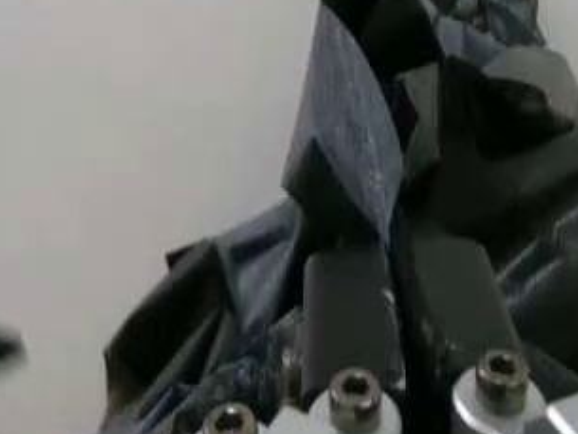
[INFO] extra depth of the point at (91, 114) over the point at (330, 165): 29.1 centimetres
[INFO] the point at (52, 245) z distance from camera: 42.7 centimetres
[INFO] the point at (71, 372) observed depth: 42.1 centimetres
[INFO] measured distance the point at (152, 133) to the point at (330, 165): 29.5 centimetres
[INFO] camera-to-point at (152, 133) distance: 40.4 centimetres
[INFO] range the point at (71, 372) to the point at (52, 245): 6.6 centimetres
